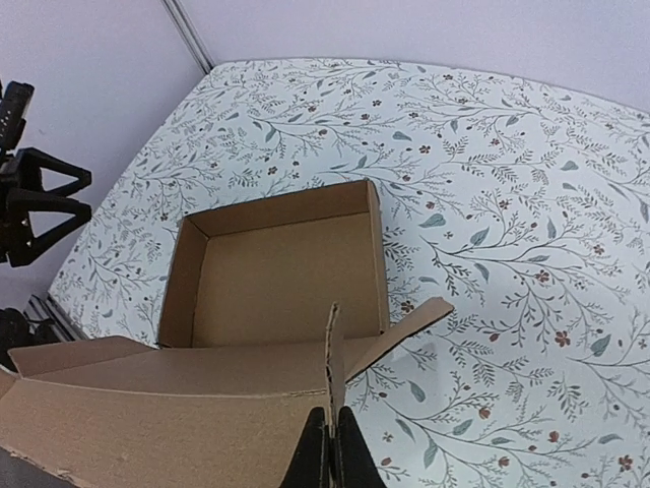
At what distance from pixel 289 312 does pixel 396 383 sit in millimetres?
148

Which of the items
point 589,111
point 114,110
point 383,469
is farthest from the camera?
point 114,110

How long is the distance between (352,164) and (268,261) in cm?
18.7

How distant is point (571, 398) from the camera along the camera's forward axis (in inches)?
10.55

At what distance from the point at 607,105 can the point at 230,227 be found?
66.2 cm

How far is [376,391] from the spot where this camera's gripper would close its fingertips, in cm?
26.5

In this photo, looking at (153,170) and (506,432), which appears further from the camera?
(153,170)

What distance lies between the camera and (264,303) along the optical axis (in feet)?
1.362

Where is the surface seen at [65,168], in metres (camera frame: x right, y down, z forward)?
(-0.262, -0.074, 0.274)

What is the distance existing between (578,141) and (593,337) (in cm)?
29.7

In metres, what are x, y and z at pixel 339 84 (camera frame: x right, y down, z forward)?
(0.025, -0.298, 0.612)

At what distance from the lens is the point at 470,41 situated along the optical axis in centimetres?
50.2

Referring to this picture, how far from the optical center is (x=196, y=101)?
739mm

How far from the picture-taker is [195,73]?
825 mm

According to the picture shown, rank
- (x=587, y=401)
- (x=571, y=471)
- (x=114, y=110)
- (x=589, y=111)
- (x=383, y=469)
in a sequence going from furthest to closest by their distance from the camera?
(x=114, y=110) > (x=589, y=111) > (x=587, y=401) > (x=571, y=471) > (x=383, y=469)

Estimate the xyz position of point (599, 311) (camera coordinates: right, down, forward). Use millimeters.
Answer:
(305, 78, 299)

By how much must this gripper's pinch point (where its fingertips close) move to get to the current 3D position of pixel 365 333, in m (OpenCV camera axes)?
(0.040, 0.046, 0.272)

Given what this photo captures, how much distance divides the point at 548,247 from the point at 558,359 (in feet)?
0.438

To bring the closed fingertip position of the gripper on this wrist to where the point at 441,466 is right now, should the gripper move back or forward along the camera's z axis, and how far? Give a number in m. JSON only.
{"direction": "forward", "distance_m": 0.183}

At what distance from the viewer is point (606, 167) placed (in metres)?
0.379

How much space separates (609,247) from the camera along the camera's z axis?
0.329 meters

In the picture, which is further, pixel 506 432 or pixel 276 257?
pixel 276 257

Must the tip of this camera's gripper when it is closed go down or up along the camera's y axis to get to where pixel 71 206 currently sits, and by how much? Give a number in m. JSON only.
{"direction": "up", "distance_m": 0.082}

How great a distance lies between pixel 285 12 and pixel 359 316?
618 mm

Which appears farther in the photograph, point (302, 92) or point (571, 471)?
point (302, 92)

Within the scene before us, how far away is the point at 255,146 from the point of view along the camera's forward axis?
1.897 ft

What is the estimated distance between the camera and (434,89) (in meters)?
0.541
